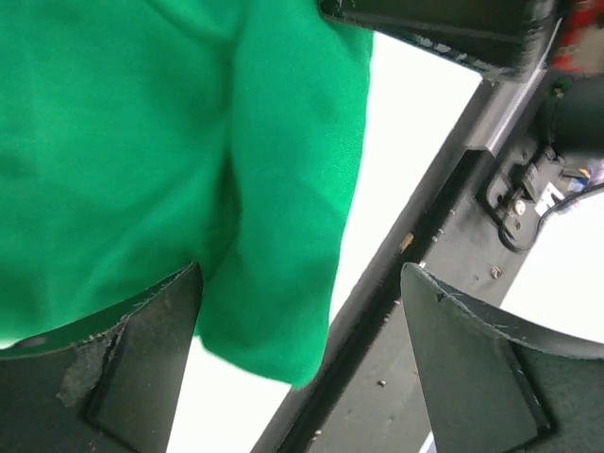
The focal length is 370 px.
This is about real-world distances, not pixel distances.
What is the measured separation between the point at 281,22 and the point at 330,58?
0.022 meters

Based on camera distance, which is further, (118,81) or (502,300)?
(502,300)

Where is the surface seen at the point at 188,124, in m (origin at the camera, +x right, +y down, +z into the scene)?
(-0.049, -0.044, 0.152)

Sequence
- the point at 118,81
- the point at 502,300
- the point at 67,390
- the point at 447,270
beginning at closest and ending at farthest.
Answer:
the point at 67,390 < the point at 118,81 < the point at 447,270 < the point at 502,300

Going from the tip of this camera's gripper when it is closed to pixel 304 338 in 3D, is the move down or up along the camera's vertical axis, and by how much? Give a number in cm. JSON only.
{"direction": "down", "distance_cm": 2.7}

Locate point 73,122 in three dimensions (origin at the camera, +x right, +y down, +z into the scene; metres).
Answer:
(-0.084, -0.039, 0.133)

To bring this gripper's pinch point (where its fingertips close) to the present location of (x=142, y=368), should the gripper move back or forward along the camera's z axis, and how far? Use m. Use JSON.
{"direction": "back", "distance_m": 0.053}

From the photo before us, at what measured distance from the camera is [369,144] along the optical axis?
21.7 cm

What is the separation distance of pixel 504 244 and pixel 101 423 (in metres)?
0.277

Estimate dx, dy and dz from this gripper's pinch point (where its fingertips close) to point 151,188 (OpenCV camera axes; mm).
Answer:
(-61, -35, 1)

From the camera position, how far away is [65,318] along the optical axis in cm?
14.5

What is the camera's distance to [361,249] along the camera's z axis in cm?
23.2

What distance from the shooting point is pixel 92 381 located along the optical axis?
0.242 ft

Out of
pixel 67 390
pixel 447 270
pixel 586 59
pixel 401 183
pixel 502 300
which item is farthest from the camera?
pixel 502 300

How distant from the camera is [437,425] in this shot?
0.113 metres

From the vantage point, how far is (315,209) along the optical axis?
0.145 metres

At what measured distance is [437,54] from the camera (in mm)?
113

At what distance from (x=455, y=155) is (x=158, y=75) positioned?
8.39 inches

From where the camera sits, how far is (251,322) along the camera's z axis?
0.499ft

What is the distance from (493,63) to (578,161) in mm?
249

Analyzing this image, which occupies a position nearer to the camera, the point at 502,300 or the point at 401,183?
the point at 401,183

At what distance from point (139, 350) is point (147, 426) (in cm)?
2.3

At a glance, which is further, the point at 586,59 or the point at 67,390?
the point at 586,59

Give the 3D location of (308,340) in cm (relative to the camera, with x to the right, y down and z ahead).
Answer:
(0.1, 4.5, 15.1)

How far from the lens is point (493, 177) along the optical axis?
0.889 ft

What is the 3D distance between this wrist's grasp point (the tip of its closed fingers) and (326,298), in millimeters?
16
